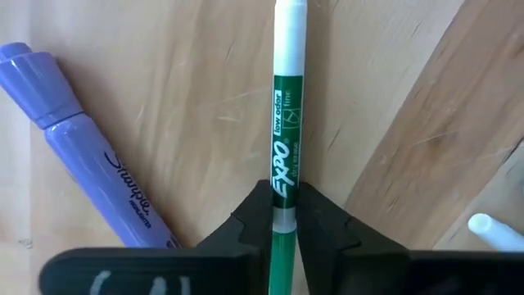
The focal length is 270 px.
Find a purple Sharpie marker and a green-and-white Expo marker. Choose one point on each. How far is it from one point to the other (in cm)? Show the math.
Purple Sharpie marker: at (90, 164), depth: about 9.2 cm
Green-and-white Expo marker: at (286, 123), depth: about 8.2 cm
Offset across the image: about 6.9 cm
Depth offset = 9.2 - 8.2 = 1.0 cm
Distance = sqrt(offset across the image^2 + depth offset^2) = sqrt(6.9^2 + 1.0^2) = 7.0 cm
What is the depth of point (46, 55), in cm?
8.7
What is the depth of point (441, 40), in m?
0.08
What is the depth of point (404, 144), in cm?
9.1
